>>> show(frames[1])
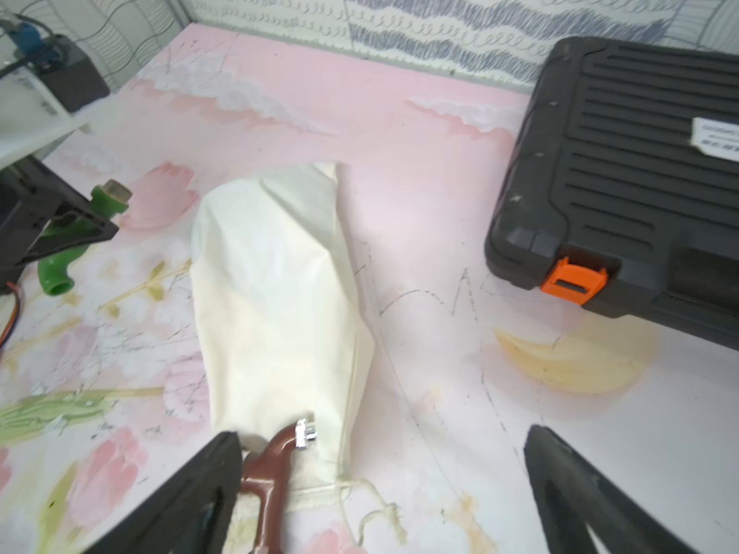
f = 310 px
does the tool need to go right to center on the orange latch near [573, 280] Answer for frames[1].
yes
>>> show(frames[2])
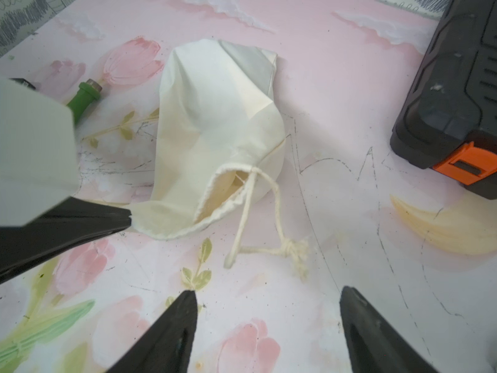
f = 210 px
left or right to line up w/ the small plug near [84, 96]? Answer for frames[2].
Easy: left.
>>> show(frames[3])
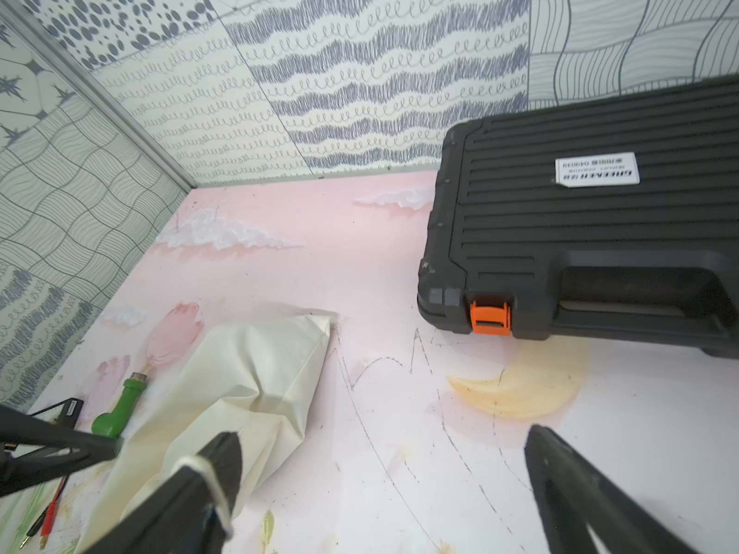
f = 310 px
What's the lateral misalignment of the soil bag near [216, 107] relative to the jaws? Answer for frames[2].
It's 0.062 m to the left.
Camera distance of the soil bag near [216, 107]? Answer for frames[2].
That's 0.248 m.
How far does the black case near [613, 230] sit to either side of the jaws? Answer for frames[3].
Around 0.205 m to the right.
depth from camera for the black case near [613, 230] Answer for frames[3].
I'd estimate 0.276 m.
